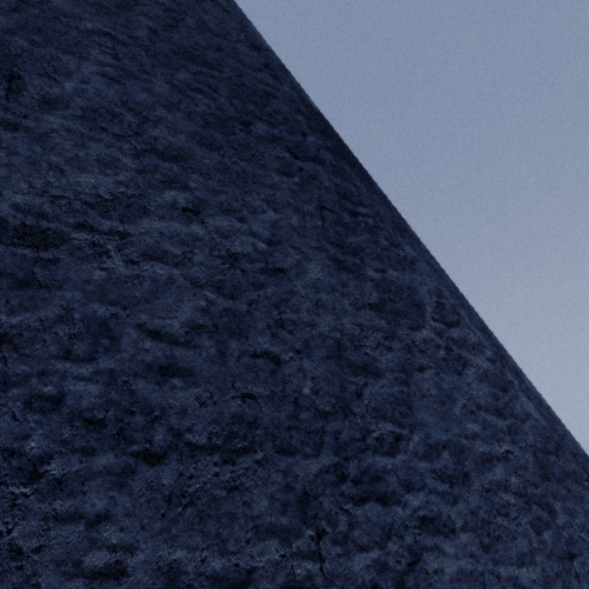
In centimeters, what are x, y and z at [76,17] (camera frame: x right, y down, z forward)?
(-129, -164, 245)

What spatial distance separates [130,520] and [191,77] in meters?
2.53

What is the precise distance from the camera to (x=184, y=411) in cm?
195

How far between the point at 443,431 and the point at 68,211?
8.01 ft

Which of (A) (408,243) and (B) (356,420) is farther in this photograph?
(A) (408,243)

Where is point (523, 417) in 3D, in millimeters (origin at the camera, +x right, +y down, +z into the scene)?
(1576, 848, 3264)

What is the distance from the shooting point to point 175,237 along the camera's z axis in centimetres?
226

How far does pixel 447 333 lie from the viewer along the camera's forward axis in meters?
3.17

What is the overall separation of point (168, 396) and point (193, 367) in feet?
0.59

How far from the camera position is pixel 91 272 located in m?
1.95

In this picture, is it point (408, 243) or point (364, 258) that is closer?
point (364, 258)

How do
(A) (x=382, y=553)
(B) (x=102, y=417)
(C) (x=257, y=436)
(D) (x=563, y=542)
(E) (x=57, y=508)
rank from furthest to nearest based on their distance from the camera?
(D) (x=563, y=542) → (A) (x=382, y=553) → (C) (x=257, y=436) → (B) (x=102, y=417) → (E) (x=57, y=508)

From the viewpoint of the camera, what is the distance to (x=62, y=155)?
2.08m

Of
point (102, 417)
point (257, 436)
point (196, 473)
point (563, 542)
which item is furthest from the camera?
point (563, 542)

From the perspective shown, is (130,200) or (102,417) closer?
(102,417)

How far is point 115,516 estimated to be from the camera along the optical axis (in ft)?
5.45

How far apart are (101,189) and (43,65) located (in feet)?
2.60

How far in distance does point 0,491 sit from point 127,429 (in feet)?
1.57

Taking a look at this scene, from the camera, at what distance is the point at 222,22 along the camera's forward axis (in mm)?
3167

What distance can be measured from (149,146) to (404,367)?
79.0 inches

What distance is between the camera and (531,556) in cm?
279

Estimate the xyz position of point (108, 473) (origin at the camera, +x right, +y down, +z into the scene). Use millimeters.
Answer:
(-737, 704, 1698)

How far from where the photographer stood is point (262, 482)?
204 cm
